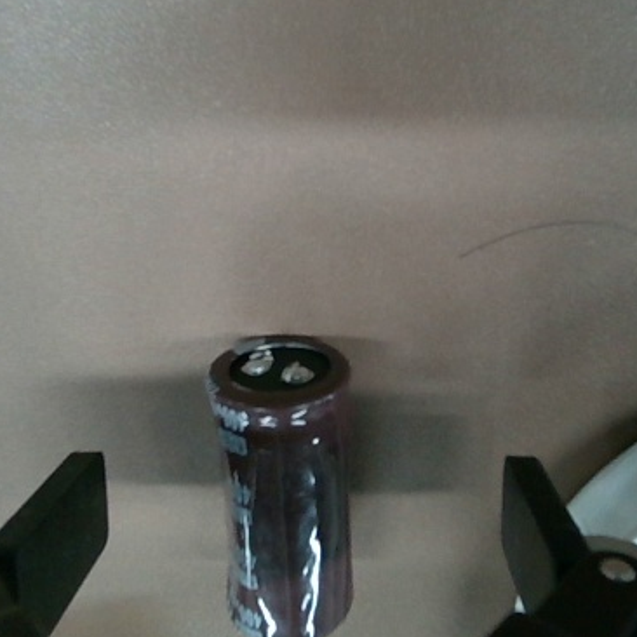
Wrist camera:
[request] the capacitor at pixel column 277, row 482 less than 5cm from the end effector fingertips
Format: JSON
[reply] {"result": true}
